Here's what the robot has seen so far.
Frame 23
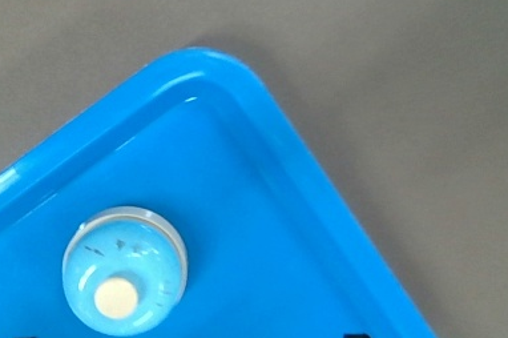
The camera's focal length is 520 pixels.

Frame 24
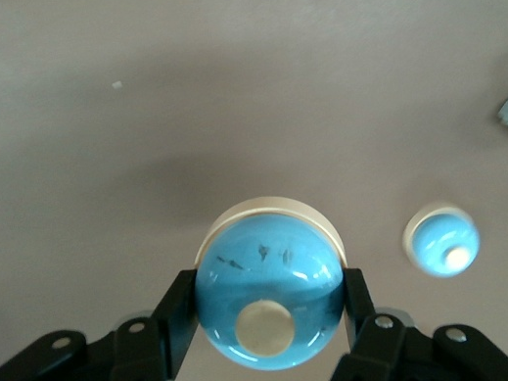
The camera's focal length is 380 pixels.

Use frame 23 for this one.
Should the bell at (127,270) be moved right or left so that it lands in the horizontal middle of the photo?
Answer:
Right.
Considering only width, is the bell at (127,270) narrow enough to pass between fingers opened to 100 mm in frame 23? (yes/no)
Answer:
Yes.
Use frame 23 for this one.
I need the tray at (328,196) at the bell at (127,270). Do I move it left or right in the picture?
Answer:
Left.
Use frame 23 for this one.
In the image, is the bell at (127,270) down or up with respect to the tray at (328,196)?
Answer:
Down.
